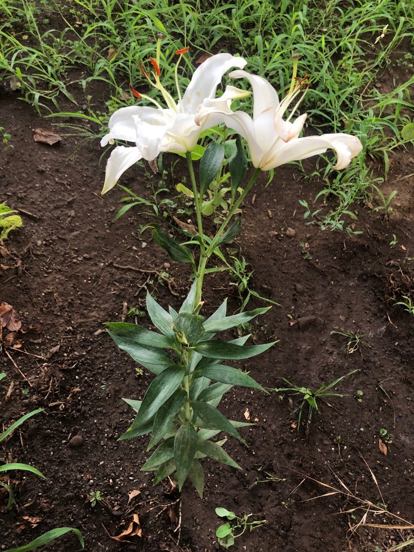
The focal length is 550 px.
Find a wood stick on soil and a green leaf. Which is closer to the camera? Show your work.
Wood stick on soil: pixel (17, 367), depth ≈ 97.0 cm
Green leaf: pixel (229, 349), depth ≈ 70.8 cm
Comparison: 70.8 < 97.0
Closer: green leaf
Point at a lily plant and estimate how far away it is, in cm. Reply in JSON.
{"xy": [188, 330], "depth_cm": 66.0}
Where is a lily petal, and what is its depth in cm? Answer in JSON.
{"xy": [314, 147], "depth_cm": 61.1}
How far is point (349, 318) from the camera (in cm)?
115.1
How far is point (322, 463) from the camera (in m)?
0.988
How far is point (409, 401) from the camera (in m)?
1.079
